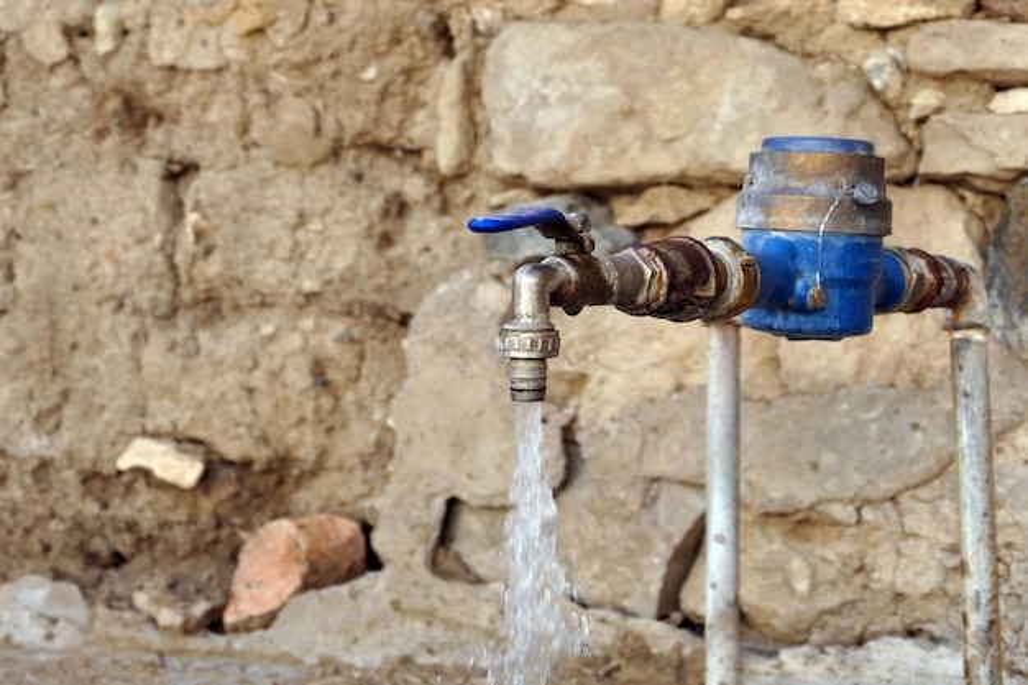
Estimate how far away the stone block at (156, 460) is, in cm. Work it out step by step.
Opposite edges: (123, 450), (203, 473)
Real span ≈ 5.9 cm
Span in the image = √((203 − 123)² + (473 − 450)²) = 83 px
Focal length ≈ 3090 px
Depth = focal length × real span / span in the image = 3090 × 5.9 / 83 = 219.7 cm
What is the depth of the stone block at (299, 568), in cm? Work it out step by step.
Opposite edges: (222, 619), (366, 541)
Real span ≈ 11.4 cm
Span in the image = √((366 − 222)² + (619 − 541)²) = 164 px
Depth = focal length × real span / span in the image = 3090 × 11.4 / 164 = 214.8 cm
